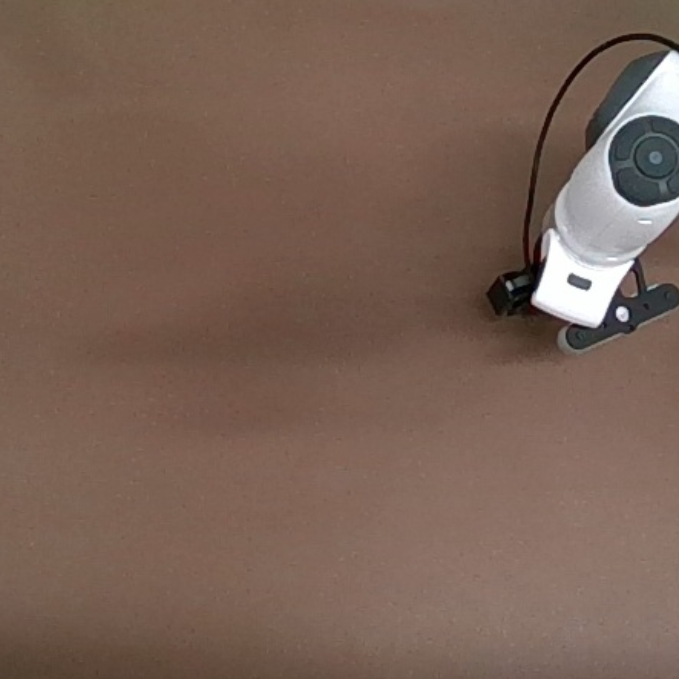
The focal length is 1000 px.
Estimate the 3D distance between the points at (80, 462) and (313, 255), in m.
0.337
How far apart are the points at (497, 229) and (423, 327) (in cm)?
14.6
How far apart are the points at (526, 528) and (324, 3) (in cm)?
66.3
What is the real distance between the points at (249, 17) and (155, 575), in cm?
66.6
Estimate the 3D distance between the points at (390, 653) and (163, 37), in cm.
75.8
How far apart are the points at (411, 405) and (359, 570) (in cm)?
18.1
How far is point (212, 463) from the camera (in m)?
1.053
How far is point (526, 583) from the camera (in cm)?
101.4
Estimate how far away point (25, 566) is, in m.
1.020
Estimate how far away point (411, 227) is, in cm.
113.8
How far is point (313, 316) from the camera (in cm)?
110.6
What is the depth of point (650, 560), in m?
1.019
